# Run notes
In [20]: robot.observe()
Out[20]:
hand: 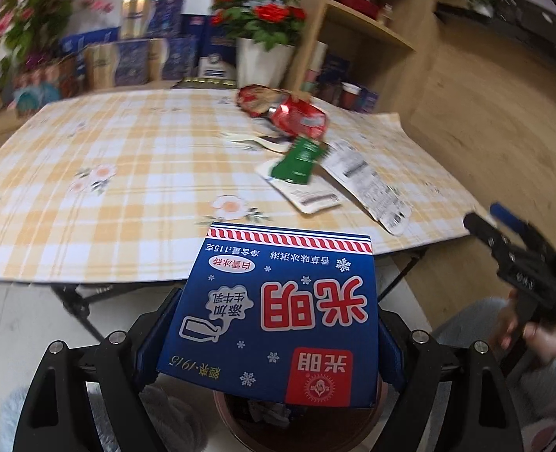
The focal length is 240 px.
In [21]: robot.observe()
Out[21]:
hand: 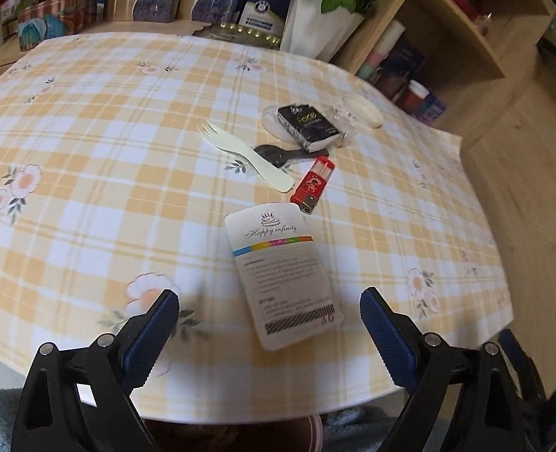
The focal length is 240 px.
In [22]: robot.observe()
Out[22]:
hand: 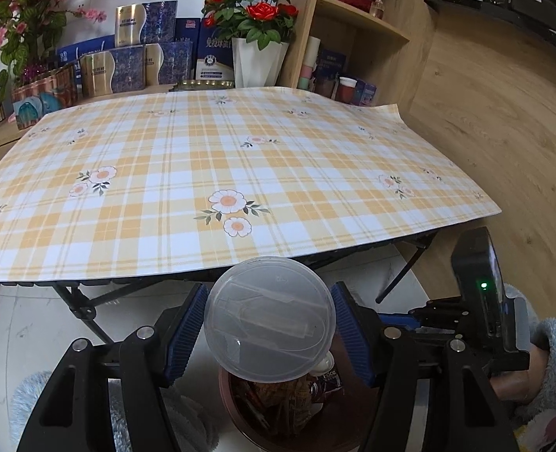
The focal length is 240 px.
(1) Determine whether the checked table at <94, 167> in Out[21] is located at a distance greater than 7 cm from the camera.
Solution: Yes
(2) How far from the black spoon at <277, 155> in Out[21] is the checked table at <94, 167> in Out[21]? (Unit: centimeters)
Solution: 18.1 cm
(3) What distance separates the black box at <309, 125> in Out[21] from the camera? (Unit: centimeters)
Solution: 25.3 cm
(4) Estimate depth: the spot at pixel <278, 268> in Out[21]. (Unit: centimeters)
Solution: 17.2 cm
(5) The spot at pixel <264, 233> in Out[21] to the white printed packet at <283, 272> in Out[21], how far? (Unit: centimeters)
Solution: 3.4 cm
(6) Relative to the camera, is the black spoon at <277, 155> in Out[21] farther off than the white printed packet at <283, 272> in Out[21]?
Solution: Yes
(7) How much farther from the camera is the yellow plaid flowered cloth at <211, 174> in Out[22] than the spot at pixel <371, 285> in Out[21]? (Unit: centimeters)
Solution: 6.4 cm
